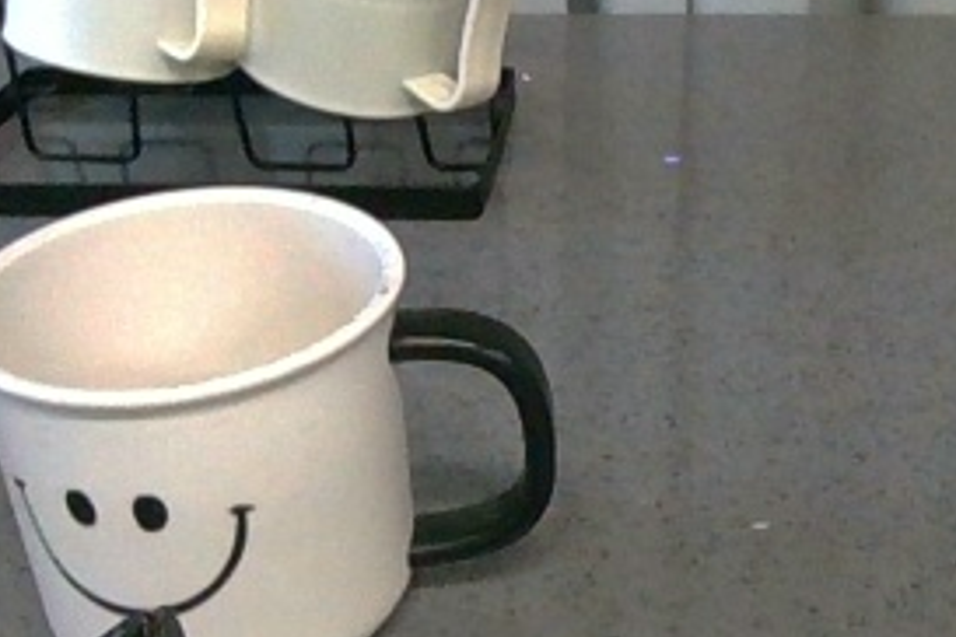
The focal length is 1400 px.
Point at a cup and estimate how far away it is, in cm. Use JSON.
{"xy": [166, 491], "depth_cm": 27.5}
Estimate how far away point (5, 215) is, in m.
0.531
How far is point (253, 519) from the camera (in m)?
0.284
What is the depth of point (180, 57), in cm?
46.6
